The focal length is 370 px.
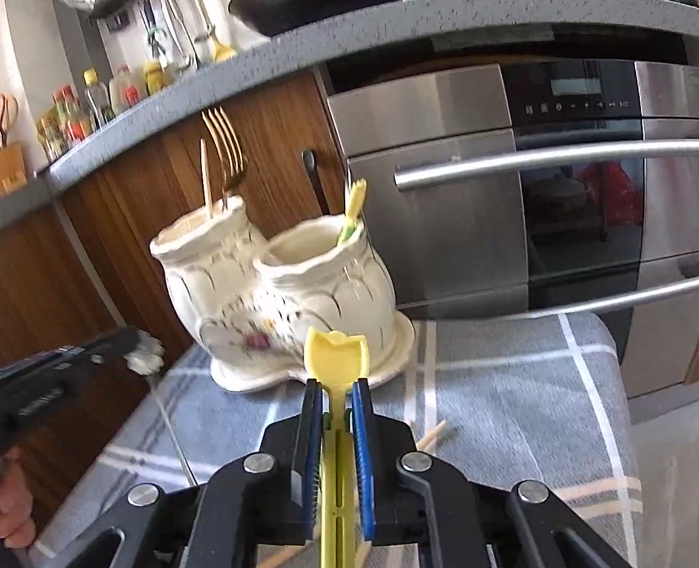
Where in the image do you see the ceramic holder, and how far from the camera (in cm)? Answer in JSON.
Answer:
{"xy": [278, 293], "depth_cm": 23.8}

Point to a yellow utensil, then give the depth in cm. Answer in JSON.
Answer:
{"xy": [337, 486], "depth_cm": 9.4}

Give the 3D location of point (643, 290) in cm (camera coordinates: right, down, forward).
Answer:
(41.9, 0.4, 40.7)

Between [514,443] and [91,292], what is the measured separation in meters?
0.654

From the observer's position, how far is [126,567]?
3.8 cm

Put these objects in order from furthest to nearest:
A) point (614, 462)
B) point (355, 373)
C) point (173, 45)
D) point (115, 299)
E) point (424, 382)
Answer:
1. point (173, 45)
2. point (115, 299)
3. point (424, 382)
4. point (614, 462)
5. point (355, 373)

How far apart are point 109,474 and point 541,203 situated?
1.830 feet

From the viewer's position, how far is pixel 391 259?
47.9cm

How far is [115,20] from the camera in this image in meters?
0.736

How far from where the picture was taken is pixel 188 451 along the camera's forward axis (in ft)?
0.879

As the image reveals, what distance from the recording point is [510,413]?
221 millimetres

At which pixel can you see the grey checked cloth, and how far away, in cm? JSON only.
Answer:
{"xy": [514, 390], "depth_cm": 23.6}

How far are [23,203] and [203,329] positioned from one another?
16.71 inches

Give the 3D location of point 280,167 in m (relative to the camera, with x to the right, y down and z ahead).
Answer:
(-0.082, -0.141, 0.430)

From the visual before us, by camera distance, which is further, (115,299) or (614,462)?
(115,299)

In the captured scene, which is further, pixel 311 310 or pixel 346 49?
pixel 346 49

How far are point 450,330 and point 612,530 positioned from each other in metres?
0.214

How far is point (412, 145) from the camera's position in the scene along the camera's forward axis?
1.318ft

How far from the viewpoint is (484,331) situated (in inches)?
11.77

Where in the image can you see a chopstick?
(205, 178)

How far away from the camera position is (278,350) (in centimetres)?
27.2

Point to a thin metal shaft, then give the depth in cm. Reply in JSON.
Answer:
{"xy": [172, 426], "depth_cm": 29.9}
